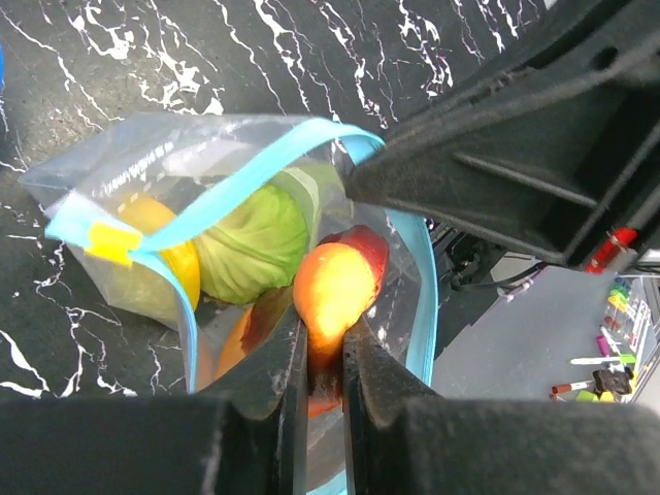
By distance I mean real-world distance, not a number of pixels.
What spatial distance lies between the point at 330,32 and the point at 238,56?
10.1 centimetres

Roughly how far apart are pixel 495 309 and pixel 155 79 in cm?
49.3

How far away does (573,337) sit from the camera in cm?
71.8

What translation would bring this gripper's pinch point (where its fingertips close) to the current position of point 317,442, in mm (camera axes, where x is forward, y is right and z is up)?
(313, -12, -184)

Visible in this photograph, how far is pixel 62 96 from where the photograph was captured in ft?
1.059

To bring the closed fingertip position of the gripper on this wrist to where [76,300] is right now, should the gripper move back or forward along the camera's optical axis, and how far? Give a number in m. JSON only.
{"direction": "forward", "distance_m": 0.189}

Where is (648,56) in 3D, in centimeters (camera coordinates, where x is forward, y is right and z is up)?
(11.3, 8.2, 4.9)

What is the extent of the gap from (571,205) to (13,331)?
14.21 inches

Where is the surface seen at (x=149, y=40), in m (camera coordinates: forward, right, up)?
(0.350, -0.142, 0.163)

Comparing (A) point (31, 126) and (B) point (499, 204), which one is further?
(A) point (31, 126)

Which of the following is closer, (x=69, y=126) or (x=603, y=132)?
(x=603, y=132)

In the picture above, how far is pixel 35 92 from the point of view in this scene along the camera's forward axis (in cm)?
31.4

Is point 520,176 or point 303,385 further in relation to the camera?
point 520,176

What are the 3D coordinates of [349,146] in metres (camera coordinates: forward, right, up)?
(0.146, 0.006, 0.033)

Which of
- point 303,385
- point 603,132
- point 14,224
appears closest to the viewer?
point 303,385

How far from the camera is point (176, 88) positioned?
0.364 m

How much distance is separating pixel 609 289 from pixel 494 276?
0.320 meters

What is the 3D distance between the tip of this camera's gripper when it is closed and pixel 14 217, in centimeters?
28.0

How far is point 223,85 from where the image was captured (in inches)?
15.09

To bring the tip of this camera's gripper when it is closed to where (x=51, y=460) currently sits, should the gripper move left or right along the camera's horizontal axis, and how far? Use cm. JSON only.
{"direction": "left", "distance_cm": 1.8}

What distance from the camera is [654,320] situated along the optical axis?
870 millimetres

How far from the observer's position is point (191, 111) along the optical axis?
1.219 ft

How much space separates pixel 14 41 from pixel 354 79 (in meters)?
0.284

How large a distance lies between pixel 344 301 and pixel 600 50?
9.8cm

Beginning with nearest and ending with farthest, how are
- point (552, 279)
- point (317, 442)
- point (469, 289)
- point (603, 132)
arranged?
point (603, 132) < point (317, 442) < point (469, 289) < point (552, 279)

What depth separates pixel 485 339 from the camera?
600 mm

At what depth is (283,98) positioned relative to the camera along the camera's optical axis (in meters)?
0.414
